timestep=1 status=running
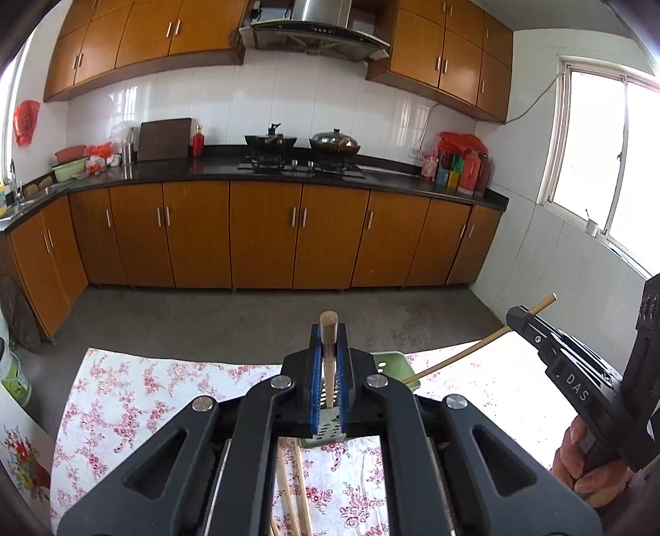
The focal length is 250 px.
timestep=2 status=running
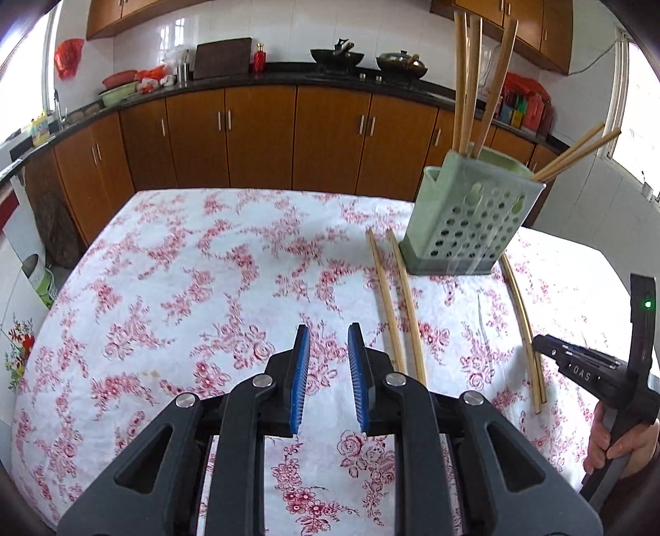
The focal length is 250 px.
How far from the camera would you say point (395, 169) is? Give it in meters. Close to 1.32 m.
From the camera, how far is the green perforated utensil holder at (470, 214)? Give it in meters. Its depth is about 0.21 m.
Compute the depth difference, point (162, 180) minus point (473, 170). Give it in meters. 1.11 m, approximately.
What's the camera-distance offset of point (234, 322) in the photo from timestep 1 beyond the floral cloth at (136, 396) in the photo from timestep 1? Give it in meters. 1.01 m, approximately.
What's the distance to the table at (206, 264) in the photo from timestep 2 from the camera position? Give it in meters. It's roughly 0.24 m from the lens.
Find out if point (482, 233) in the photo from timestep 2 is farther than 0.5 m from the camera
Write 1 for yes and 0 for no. 0
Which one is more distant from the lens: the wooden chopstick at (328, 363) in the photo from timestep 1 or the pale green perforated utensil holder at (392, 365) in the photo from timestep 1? The pale green perforated utensil holder, by depth.
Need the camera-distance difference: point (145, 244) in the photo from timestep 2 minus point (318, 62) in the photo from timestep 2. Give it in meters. My estimate is -0.83 m.
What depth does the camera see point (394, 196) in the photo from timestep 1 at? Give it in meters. About 1.36 m.
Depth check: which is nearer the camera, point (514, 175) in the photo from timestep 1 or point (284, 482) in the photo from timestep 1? That would be point (284, 482) in the photo from timestep 1.
